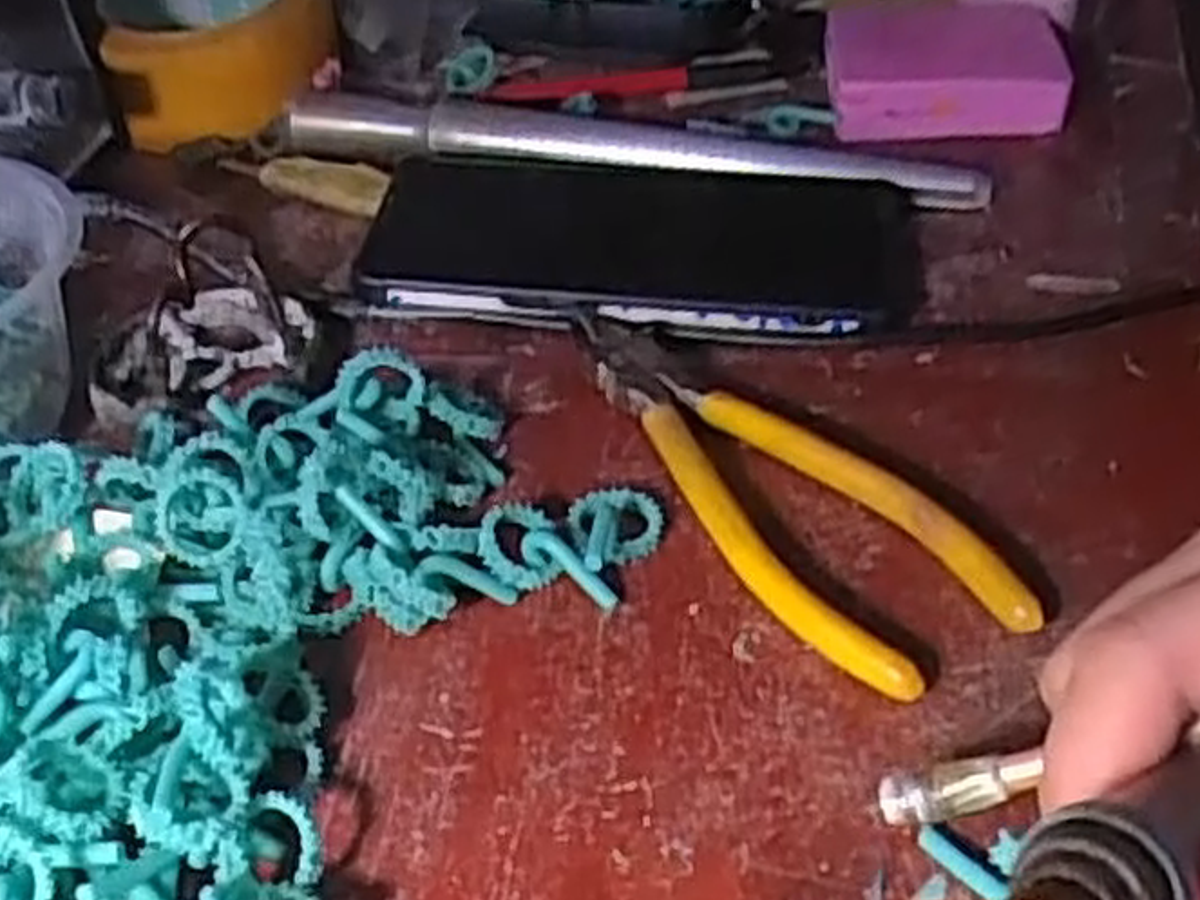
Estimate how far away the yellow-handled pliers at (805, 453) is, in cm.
35.4
